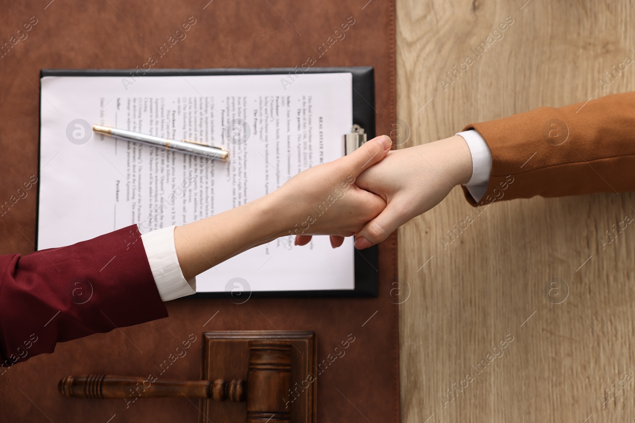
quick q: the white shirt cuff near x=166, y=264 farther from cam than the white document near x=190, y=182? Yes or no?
No.
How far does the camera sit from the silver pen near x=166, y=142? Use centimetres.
Estimated at 51.6 centimetres.
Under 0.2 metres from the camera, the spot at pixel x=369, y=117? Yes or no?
No.
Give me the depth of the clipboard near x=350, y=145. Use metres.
Roughly 0.506 metres.
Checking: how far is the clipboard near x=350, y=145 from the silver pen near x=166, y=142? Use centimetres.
17.8 centimetres
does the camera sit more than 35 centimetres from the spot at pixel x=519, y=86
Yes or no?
Yes.
